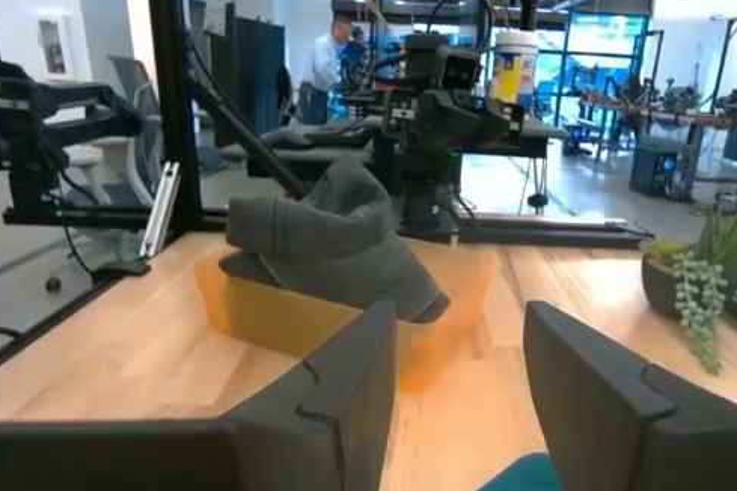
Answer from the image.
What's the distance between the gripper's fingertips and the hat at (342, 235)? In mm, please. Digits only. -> 318
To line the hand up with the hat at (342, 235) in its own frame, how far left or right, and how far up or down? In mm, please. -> left 77, down 89
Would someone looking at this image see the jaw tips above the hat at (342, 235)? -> no
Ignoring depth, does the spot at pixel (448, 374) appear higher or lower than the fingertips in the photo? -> lower
